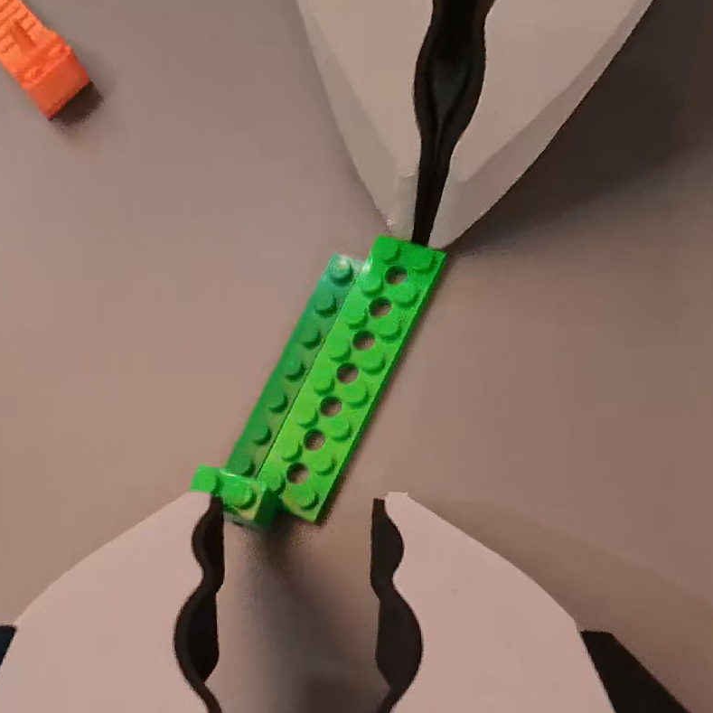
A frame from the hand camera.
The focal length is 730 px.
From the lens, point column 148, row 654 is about 8.1 cm away.
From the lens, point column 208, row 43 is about 21.4 cm away.
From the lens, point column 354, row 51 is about 14.7 cm away.
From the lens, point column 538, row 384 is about 15.5 cm away.
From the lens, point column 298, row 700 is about 13.2 cm away.
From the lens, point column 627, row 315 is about 15.8 cm away.
